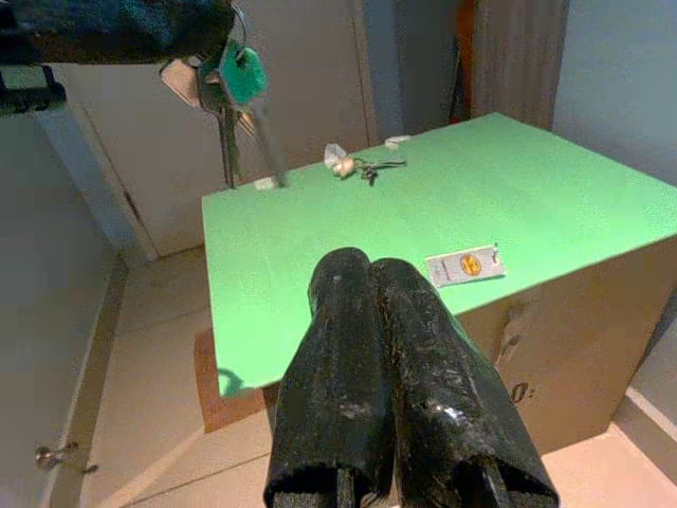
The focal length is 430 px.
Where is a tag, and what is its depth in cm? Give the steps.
Pixel: (478, 264)
Edge pixels: (429, 273), (500, 260)
Size in pixels = sqrt((500 - 429)^2 + (273 - 260)^2) = 72 px
Physical size ≈ 8.1 cm
Depth = focal length * physical size / size in pixels = 430 * 8.1 / 72 = 48.4 cm
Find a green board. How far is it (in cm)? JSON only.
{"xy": [492, 179], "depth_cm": 63.0}
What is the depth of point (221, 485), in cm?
84.4
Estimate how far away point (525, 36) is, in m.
0.913
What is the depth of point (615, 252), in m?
0.470
